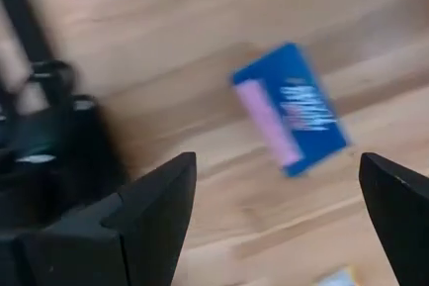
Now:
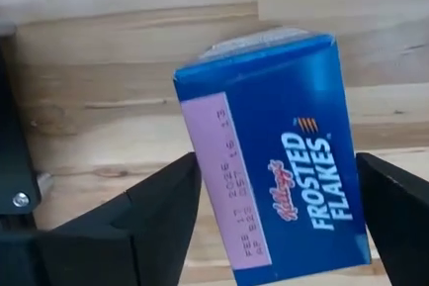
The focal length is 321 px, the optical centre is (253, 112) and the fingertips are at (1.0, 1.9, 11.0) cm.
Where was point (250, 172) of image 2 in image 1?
[279, 111]
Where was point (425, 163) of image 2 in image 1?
[394, 111]
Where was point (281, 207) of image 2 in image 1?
[296, 124]
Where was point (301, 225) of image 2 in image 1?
[313, 131]
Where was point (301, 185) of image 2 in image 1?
[306, 110]
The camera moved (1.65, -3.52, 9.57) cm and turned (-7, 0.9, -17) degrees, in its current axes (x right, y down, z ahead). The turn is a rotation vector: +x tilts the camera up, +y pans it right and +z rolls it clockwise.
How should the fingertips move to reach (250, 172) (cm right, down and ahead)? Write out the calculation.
Match in image 1: (279, 111)
Lens distortion: small
Without the rotation = (279, 111) rotated by (7, -0.9, 17) degrees = (279, 79)
Shift in y = 79 - 172 = -93 px
Pixels from centre = 79 - 112 = -33 px
Depth = (focal length * move down - pixels from centre * move ahead) / shift = (321 * (-3.52) - (-33) * 9.57) / (-93) = (-1129.92 - (-315.81)) / (-93) = -814.11 / (-93) = 8.8 cm
Right of the camera = (x - centre x) * depth / focal length = (250 - 253) * 8.8 / 321 = -0.1 cm
Down from the camera = (y - centre y) * depth / focal length = (172 - 112) * 8.8 / 321 = 1.6 cm
From the fingertips = (right, down, depth) - fingertips = (-0.1, 1.6, 8.8) - (1.0, 1.9, 11.0) = (-1.1, -0.3, -2.2) cm
Between the fingers? maybe
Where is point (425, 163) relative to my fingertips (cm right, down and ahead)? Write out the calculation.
Match in image 1: (394, 111)
Lens distortion: small
Without the rotation = (394, 111) rotated by (7, -0.9, 17) degrees = (388, 113)
Shift in y = 113 - 163 = -50 px
Pixels from centre = 113 - 112 = 1 px
Depth = (focal length * move down - pixels from centre * move ahead) / shift = (321 * (-3.52) - 1 * 9.57) / (-50) = (-1129.92 - 9.57) / (-50) = -1139.49 / (-50) = 22.8 cm
Right of the camera = (x - centre x) * depth / focal length = (425 - 253) * 22.8 / 321 = 12.2 cm
Down from the camera = (y - centre y) * depth / focal length = (163 - 112) * 22.8 / 321 = 3.6 cm
From the fingertips = (right, down, depth) - fingertips = (12.2, 3.6, 22.8) - (1.0, 1.9, 11.0) = (11.2, 1.7, 11.8) cm
Between the fingers? no
